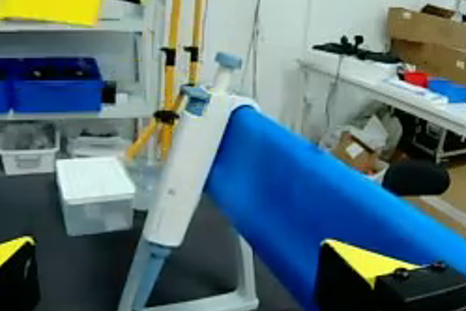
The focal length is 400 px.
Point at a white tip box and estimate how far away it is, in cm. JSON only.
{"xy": [94, 193], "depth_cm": 53.6}
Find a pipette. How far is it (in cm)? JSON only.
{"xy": [178, 173], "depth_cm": 26.5}
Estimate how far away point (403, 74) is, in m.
1.918
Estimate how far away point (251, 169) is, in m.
0.236
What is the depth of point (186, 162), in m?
0.263
